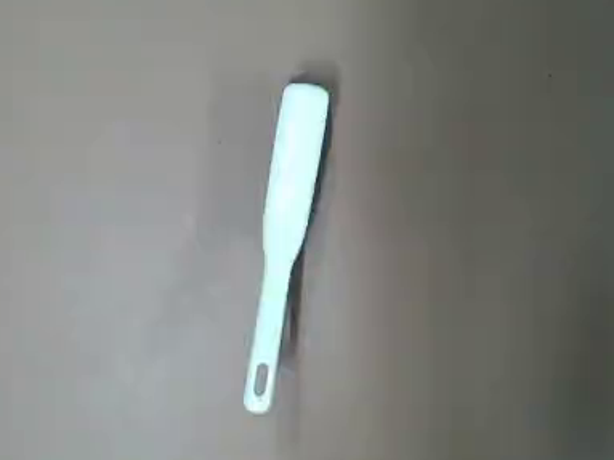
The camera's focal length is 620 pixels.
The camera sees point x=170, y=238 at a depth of 57 cm.
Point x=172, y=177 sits 57 cm from the camera.
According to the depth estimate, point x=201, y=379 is 59 cm from the camera.
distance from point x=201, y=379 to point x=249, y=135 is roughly 24 cm
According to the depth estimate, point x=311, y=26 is 56 cm from the camera.
